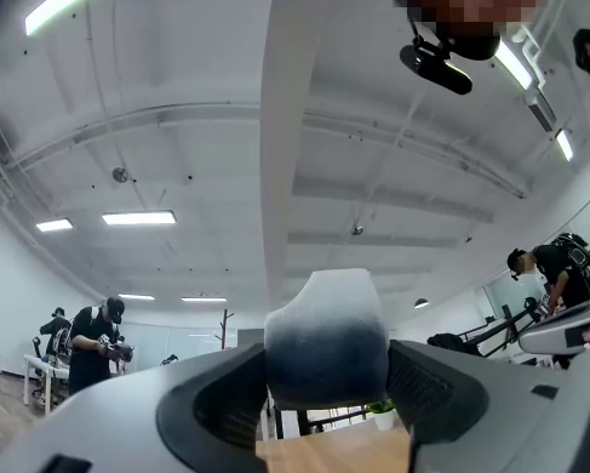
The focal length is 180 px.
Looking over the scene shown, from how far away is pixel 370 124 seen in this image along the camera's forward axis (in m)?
2.038

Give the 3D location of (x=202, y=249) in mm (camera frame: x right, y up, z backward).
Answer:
(-2256, -276, -4357)

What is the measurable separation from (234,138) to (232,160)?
1.165 feet

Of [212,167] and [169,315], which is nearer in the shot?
[212,167]

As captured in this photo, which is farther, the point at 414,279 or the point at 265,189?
the point at 414,279

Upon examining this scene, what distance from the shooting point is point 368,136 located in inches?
84.68

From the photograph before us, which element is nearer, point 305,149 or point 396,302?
point 305,149

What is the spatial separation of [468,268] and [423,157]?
559.3cm

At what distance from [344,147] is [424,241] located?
3.925 metres

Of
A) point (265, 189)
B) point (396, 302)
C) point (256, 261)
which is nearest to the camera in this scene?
point (265, 189)

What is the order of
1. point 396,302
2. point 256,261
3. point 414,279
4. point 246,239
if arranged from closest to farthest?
1. point 246,239
2. point 256,261
3. point 414,279
4. point 396,302

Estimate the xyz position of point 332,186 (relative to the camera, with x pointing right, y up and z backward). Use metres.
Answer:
(0.647, 0.903, -3.173)

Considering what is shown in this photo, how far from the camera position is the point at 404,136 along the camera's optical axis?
6.917ft

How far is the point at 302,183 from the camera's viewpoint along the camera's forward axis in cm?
309.7

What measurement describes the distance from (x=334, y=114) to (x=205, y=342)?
22.067 ft

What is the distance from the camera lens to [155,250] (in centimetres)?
425.2

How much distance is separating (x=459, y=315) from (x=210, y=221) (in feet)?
28.363

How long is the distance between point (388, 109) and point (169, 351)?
789.5 cm

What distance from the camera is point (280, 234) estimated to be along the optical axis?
159.7cm

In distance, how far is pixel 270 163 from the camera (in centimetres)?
107.8

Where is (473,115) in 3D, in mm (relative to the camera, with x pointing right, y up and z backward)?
(2465, 1889, -1687)

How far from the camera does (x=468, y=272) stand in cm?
490.1

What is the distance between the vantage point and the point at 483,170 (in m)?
2.239
